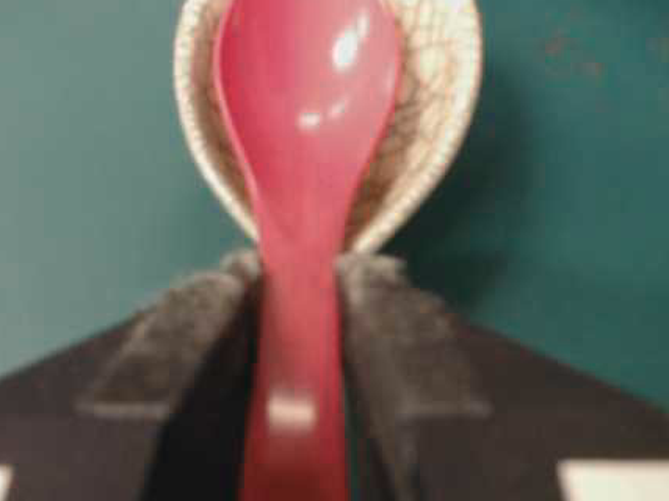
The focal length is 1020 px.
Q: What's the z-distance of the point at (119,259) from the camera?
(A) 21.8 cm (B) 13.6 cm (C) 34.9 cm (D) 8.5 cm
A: (A)
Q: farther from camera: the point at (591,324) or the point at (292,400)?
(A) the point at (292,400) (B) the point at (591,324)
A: (B)
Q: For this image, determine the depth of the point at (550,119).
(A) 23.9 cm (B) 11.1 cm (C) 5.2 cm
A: (A)
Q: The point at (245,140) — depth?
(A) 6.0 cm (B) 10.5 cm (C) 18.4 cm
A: (C)
